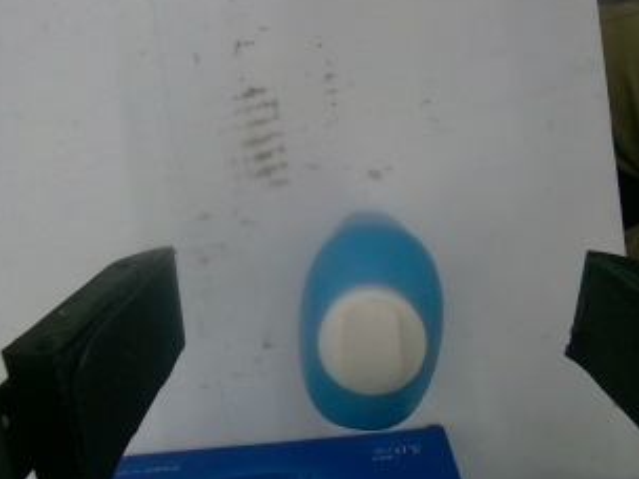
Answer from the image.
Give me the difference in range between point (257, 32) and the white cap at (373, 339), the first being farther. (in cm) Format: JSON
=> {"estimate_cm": 18.4}
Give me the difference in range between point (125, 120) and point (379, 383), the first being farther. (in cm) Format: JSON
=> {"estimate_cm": 19.4}
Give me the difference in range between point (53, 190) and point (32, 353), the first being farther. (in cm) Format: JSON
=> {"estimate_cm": 28.0}
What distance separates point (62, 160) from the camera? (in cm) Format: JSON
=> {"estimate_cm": 33.8}
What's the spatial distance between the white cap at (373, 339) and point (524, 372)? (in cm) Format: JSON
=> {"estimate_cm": 23.5}
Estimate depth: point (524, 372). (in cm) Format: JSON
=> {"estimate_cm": 31.8}
